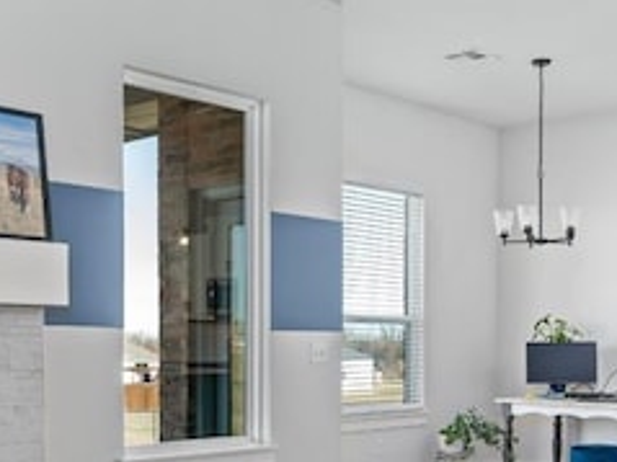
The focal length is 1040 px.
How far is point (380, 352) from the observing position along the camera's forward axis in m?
8.03

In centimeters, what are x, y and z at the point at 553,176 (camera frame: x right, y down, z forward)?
(208, -46, 875)

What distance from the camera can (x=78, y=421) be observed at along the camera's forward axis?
469 centimetres

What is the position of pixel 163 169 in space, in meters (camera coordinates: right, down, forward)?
(-0.70, -0.29, 5.29)

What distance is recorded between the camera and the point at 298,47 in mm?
5821

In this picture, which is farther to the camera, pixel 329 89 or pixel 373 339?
pixel 373 339

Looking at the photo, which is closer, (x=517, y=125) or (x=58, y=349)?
(x=58, y=349)

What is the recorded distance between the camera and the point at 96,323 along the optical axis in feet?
15.8

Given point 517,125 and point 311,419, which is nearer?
point 311,419

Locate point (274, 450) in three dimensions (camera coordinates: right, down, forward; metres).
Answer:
(-0.18, 1.16, 5.46)

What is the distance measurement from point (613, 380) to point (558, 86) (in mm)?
2373

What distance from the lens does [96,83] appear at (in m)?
4.91

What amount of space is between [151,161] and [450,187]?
3910 millimetres

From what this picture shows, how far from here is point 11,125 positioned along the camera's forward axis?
4538mm

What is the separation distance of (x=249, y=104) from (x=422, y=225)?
10.2 feet

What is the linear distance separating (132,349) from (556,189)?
15.8 feet

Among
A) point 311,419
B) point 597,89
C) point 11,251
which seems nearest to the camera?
point 11,251

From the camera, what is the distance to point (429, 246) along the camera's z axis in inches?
332

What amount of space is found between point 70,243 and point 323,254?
1.59 m

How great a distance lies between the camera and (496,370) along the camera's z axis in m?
8.95

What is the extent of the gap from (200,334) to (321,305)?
2.55ft

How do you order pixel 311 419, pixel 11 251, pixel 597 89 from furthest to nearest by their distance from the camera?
pixel 597 89 > pixel 311 419 > pixel 11 251

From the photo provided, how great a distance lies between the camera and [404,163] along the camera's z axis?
8.24 meters
